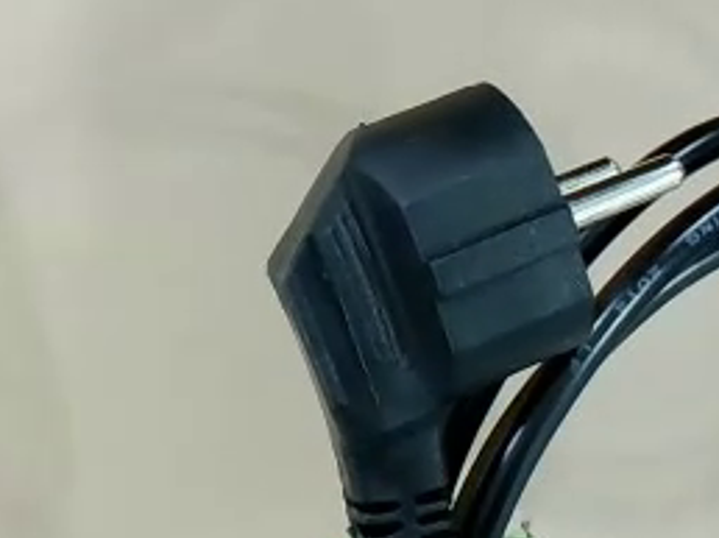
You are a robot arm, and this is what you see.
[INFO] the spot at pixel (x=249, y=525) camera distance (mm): 293
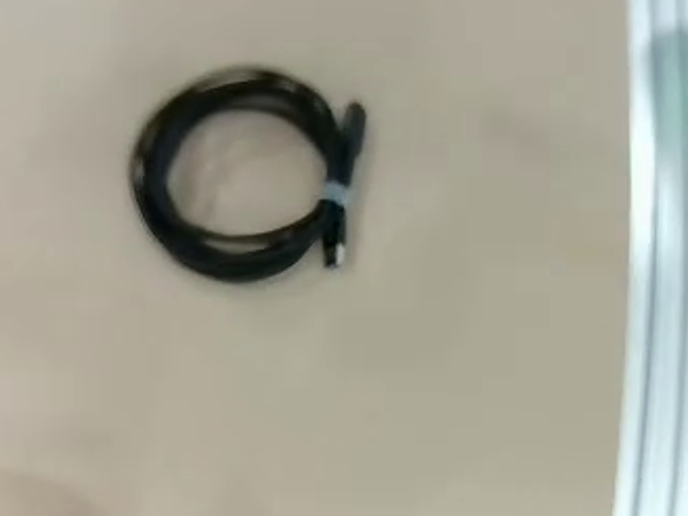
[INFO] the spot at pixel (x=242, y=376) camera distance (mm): 417
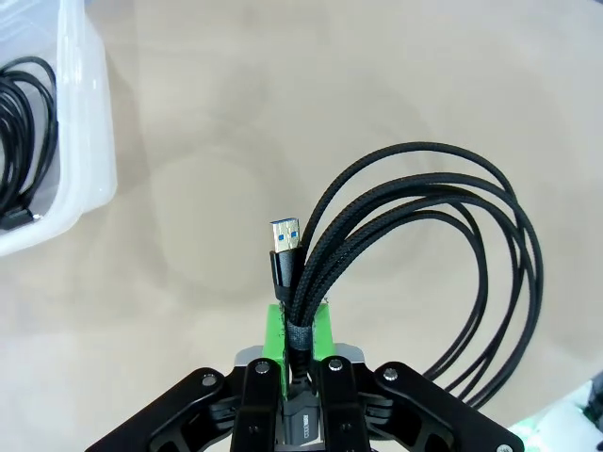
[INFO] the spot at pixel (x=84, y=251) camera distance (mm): 280
